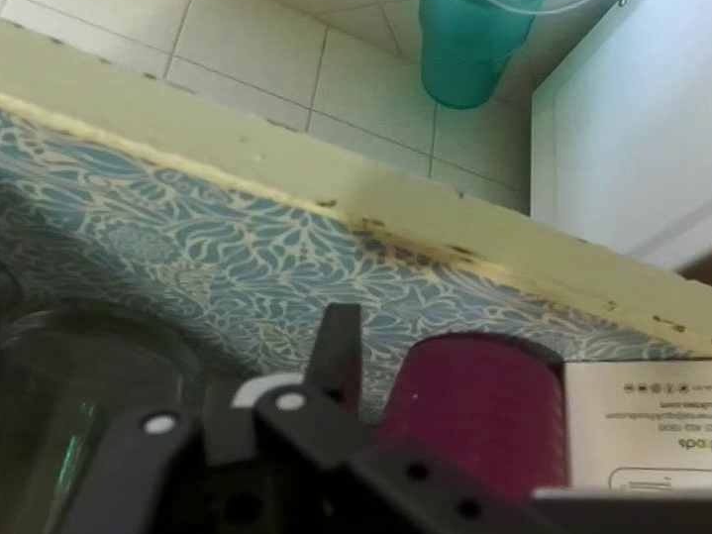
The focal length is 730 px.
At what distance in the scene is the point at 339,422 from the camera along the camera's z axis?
10.9 cm

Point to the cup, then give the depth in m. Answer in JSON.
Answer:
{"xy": [469, 416], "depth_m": 0.226}

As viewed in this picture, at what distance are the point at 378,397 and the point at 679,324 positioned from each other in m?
0.136

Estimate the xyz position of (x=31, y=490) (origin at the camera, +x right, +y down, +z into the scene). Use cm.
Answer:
(-9.8, 6.8, 23.0)

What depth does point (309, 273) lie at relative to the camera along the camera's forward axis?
0.218 meters

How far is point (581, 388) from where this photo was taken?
0.251 metres

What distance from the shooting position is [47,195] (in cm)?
19.6

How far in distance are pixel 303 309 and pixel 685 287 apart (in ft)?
0.414

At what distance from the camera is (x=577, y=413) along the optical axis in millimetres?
248

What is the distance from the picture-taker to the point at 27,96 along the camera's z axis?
0.544ft

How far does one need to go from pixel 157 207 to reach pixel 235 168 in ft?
0.090

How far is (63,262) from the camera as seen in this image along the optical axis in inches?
9.03

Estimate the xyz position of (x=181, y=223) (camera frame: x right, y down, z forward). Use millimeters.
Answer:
(-47, -12, 200)

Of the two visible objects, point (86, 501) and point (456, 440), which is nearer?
point (86, 501)

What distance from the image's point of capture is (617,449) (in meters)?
0.239

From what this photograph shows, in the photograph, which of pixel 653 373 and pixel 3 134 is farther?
pixel 653 373

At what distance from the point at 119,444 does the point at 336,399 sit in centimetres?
3.5

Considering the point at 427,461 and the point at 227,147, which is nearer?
the point at 427,461

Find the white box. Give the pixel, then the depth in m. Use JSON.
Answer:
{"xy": [686, 424], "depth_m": 0.235}
